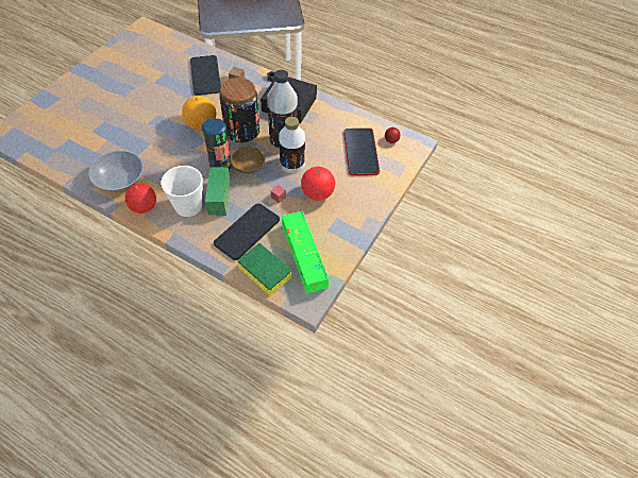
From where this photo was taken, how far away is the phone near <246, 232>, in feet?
about 4.0 feet
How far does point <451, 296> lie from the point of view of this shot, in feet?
about 7.0 feet
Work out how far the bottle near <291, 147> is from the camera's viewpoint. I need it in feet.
about 4.1 feet
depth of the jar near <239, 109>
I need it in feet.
about 4.2 feet
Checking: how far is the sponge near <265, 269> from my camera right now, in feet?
about 3.7 feet
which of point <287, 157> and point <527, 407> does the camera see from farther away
point <527, 407>
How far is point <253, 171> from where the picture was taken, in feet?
about 4.3 feet
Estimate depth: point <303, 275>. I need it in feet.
about 3.7 feet
